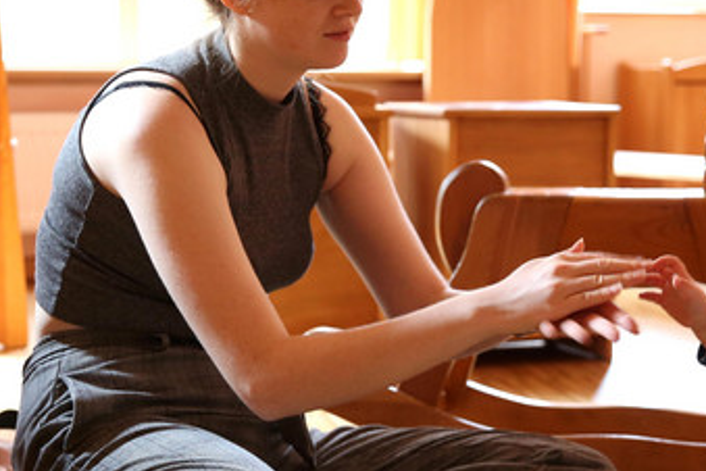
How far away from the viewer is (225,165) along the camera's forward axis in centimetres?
172

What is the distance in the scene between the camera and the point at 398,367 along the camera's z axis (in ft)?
5.12

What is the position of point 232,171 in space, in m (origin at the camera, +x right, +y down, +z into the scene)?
(-0.13, -0.07, 1.72)

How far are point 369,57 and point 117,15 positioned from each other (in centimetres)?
77

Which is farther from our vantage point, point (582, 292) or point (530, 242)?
point (530, 242)

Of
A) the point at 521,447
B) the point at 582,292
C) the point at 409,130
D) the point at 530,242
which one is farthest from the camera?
the point at 409,130

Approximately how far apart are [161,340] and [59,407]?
13 centimetres

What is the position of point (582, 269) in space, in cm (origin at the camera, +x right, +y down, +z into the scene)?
(21, 3, 151)

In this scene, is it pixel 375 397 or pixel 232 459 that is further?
pixel 375 397

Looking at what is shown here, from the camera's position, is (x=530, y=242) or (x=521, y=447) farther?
(x=530, y=242)

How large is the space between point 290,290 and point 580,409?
3.74ft

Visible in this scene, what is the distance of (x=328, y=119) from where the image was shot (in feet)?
6.20

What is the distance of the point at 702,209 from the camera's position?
2282mm

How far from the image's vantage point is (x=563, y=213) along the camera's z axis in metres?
2.34

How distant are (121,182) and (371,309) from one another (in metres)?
1.95

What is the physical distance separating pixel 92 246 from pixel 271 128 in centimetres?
23

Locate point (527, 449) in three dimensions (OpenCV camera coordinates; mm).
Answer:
(202, 247, 1882)

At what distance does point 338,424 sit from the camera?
2.69 meters

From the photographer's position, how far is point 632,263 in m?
1.54

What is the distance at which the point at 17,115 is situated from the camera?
444cm

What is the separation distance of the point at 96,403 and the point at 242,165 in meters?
0.29

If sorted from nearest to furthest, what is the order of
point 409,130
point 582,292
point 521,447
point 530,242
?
point 582,292 → point 521,447 → point 530,242 → point 409,130

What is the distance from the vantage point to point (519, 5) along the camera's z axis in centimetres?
480
